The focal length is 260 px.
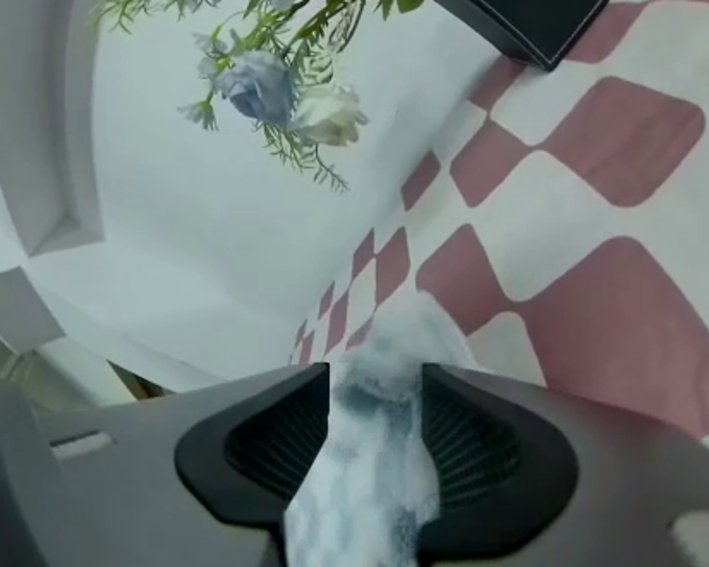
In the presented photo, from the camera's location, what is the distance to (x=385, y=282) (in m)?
0.281

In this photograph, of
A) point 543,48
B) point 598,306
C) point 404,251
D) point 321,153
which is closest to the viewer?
point 598,306

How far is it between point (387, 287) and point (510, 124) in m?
0.195

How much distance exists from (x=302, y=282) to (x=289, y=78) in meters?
0.496

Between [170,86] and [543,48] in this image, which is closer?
[543,48]

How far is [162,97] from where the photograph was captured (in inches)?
11.66

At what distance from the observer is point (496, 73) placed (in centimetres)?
19.5

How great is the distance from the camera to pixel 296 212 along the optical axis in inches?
17.37

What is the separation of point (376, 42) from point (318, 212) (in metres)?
0.280

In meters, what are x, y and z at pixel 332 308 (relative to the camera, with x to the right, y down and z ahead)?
(-0.036, 0.041, 0.426)

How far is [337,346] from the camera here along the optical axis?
345 mm

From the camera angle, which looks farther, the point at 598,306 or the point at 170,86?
the point at 170,86

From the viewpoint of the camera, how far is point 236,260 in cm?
54.2

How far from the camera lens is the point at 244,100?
94mm

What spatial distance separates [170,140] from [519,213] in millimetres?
510

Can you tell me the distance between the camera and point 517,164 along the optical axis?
0.148m

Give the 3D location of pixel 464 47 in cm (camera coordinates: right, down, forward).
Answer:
(13.8, -29.4, 22.8)

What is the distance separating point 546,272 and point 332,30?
6.76 inches

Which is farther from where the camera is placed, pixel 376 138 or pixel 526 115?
pixel 376 138

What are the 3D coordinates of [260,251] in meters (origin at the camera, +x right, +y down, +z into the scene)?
(-0.195, -0.062, 0.517)

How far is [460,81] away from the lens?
261 mm

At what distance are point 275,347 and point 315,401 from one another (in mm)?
587

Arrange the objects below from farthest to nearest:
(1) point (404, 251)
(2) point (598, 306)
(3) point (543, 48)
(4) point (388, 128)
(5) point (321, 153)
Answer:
(5) point (321, 153)
(4) point (388, 128)
(1) point (404, 251)
(3) point (543, 48)
(2) point (598, 306)
